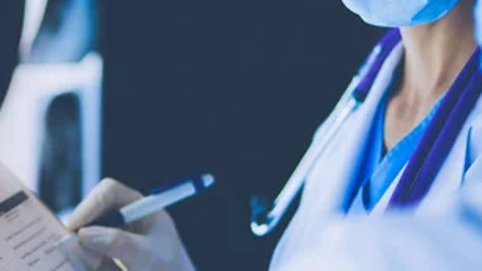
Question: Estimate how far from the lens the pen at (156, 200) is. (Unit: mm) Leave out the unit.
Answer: 1156

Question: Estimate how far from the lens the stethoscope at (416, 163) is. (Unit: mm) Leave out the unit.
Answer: 1114

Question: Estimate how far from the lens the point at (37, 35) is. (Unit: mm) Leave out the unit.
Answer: 1281

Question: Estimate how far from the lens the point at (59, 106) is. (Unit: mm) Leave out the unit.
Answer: 1304

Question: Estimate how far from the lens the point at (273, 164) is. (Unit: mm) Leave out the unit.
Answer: 1399

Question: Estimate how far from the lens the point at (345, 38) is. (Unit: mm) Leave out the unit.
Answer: 1417

